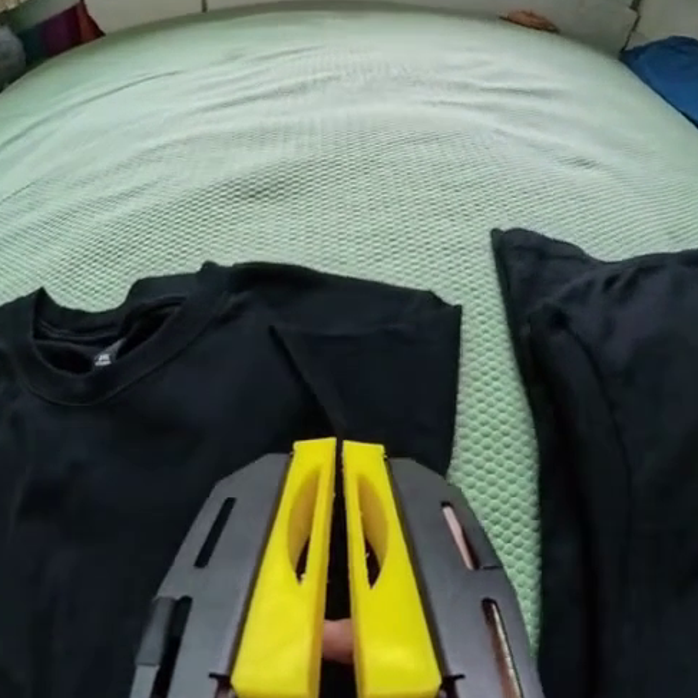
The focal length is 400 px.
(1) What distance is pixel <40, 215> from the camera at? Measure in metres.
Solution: 0.433 meters
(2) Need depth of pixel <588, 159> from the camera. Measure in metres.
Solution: 0.505 meters
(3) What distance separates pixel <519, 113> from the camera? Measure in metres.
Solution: 0.582 meters
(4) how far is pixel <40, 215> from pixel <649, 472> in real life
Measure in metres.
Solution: 0.676 meters
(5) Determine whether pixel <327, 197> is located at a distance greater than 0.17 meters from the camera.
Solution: Yes
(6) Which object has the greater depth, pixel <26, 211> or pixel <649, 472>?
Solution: Pixel <26, 211>
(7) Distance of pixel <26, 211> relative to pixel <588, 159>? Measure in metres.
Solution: 0.771 meters
